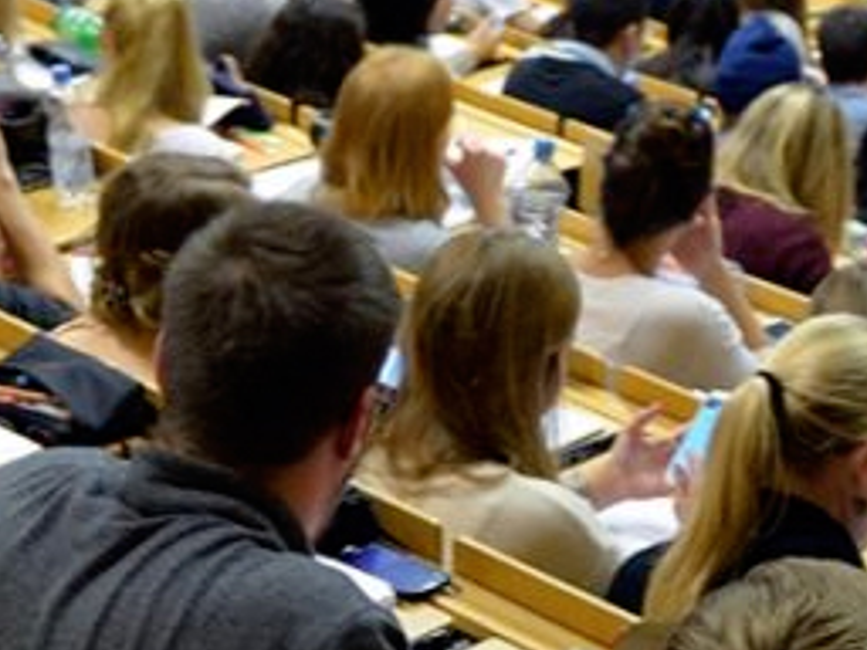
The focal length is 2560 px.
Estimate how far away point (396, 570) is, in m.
3.36
